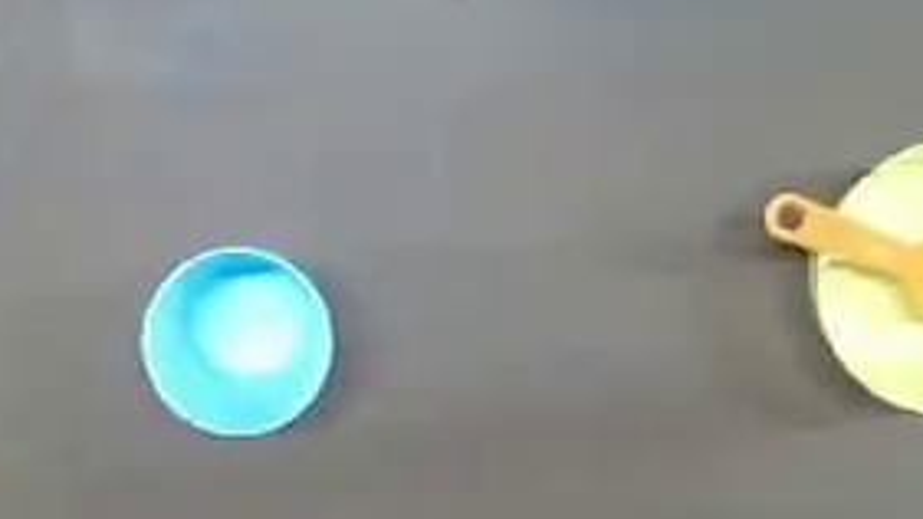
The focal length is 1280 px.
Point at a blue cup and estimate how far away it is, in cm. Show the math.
Pixel: (238, 336)
Edge pixels: (238, 248), (238, 435)
Span in the image = 435 − 248 = 187 px
True span ≈ 8.1 cm
Distance = focal length × true span ÷ span in the image = 1280 × 8.1 ÷ 187 = 55.4 cm
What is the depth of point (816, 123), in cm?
57.4
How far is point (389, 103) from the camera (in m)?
0.58
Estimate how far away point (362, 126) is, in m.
0.58
